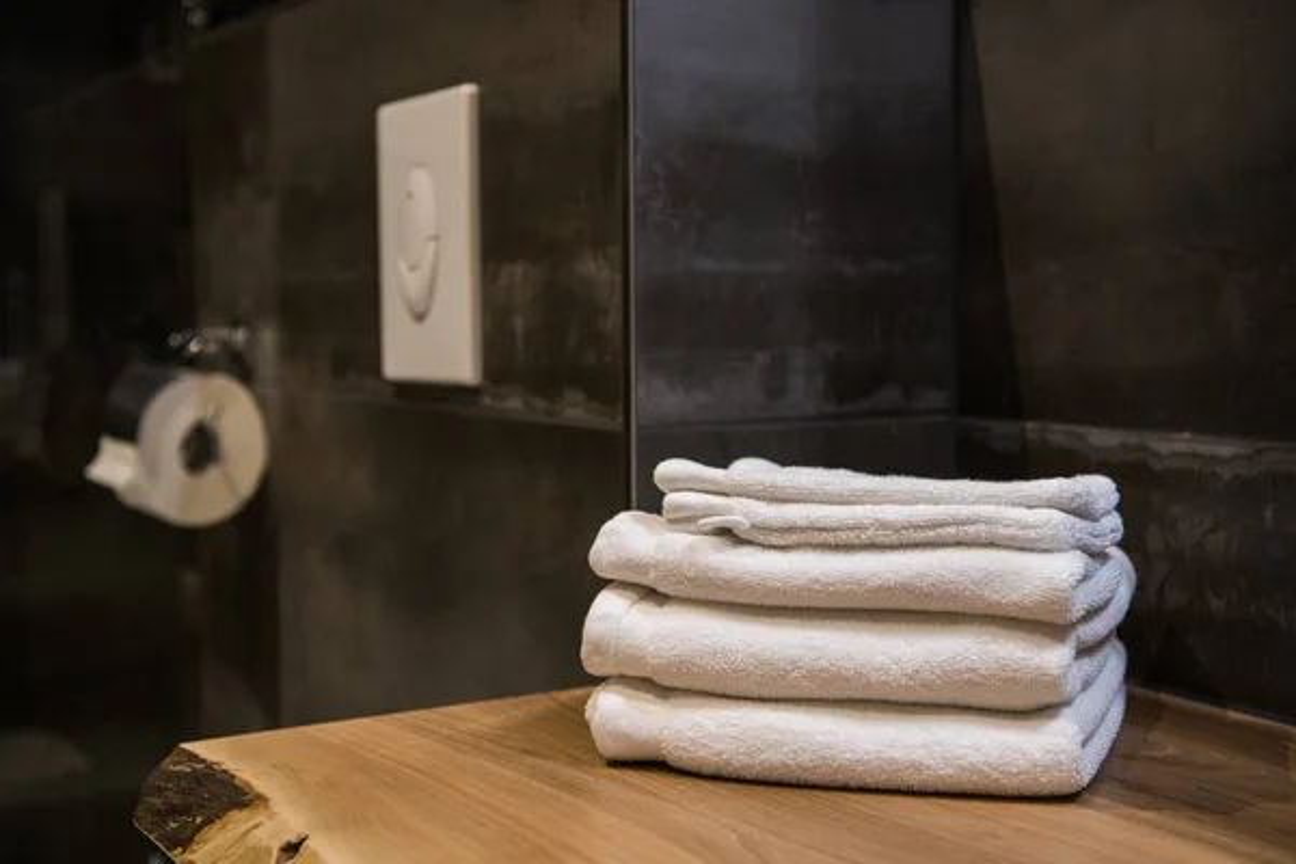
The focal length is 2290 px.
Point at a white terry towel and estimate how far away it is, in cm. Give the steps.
Pixel: (845, 653)
Edge pixels: (586, 640), (1104, 662)
Size in the image = √((1104 − 586)² + (662 − 640)²) = 518 px
Real size ≈ 27.2 cm
Depth = focal length × real size ÷ size in the image = 2290 × 27.2 ÷ 518 = 120.2 cm
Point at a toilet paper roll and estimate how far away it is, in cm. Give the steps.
Pixel: (182, 446)
Edge pixels: (109, 428), (264, 463)
Size in the image = √((264 − 109)² + (463 − 428)²) = 159 px
Real size ≈ 13.4 cm
Depth = focal length × real size ÷ size in the image = 2290 × 13.4 ÷ 159 = 193.0 cm
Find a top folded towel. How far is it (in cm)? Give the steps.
Pixel: (886, 489)
Edge pixels: (653, 476), (1119, 497)
Size in the image = √((1119 − 653)² + (497 − 476)²) = 466 px
Real size ≈ 25.3 cm
Depth = focal length × real size ÷ size in the image = 2290 × 25.3 ÷ 466 = 124.3 cm
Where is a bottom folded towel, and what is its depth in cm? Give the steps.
Pixel: (862, 737)
Edge pixels: (590, 729), (1109, 746)
Size in the image = √((1109 − 590)² + (746 − 729)²) = 519 px
Real size ≈ 27.1 cm
Depth = focal length × real size ÷ size in the image = 2290 × 27.1 ÷ 519 = 119.6 cm
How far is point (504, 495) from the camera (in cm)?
154.7
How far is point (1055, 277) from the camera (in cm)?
144.5
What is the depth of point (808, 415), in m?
1.46
